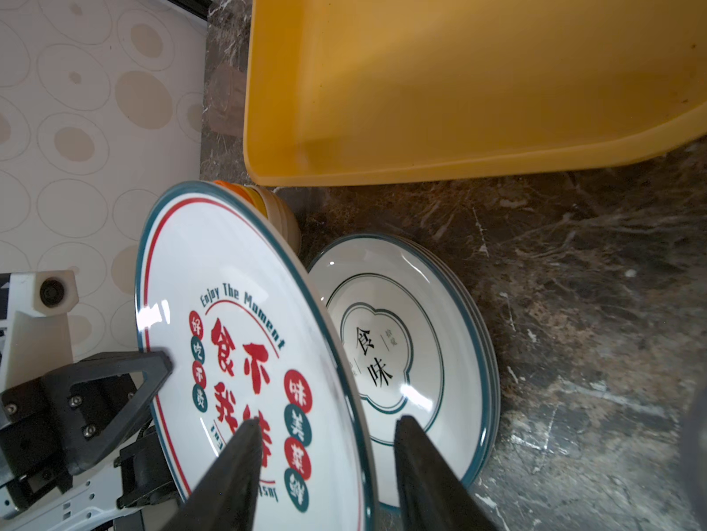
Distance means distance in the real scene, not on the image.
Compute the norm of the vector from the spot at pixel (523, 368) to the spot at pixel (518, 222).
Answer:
about 8.7cm
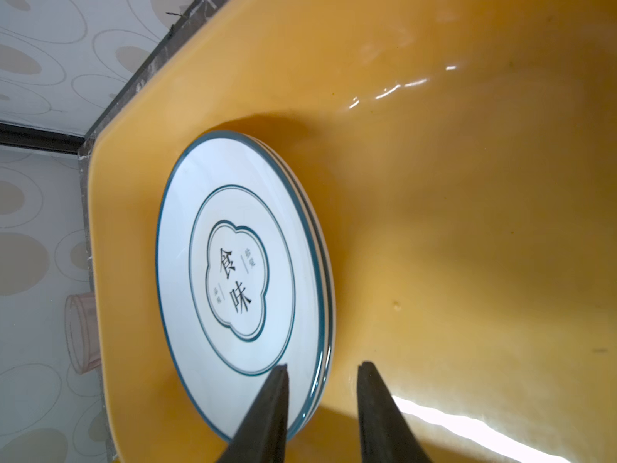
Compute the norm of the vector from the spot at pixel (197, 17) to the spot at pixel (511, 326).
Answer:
about 32.7cm
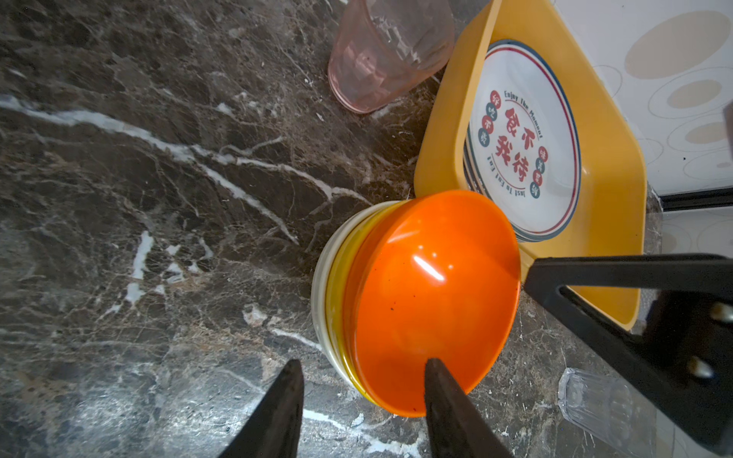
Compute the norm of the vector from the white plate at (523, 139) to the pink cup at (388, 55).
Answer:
about 22.3cm
